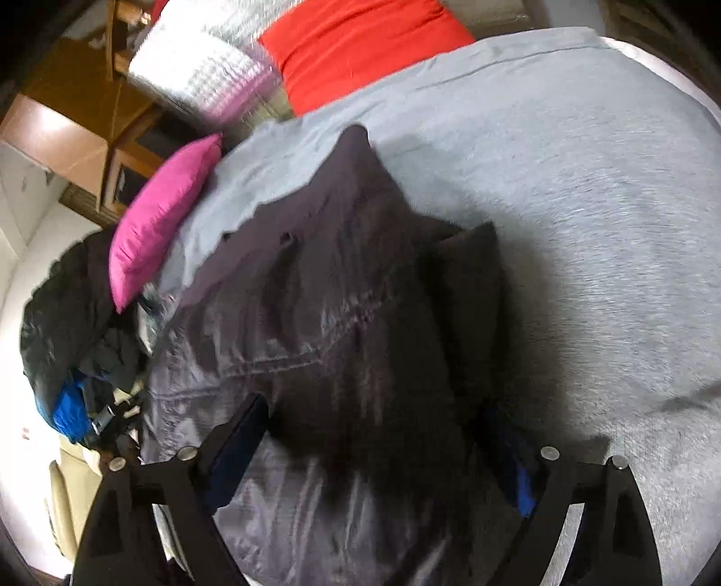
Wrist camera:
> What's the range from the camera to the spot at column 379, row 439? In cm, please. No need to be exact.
Approximately 9 cm.
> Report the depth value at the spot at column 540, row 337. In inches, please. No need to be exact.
Roughly 4 in from the viewpoint.
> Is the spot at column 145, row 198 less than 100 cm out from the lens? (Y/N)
Y.
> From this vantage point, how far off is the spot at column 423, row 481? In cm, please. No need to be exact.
I'd estimate 8 cm.
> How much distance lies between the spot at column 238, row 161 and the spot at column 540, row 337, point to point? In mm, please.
Straight line: 508 mm.
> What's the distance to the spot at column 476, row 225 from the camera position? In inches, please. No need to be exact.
Looks like 5 in.
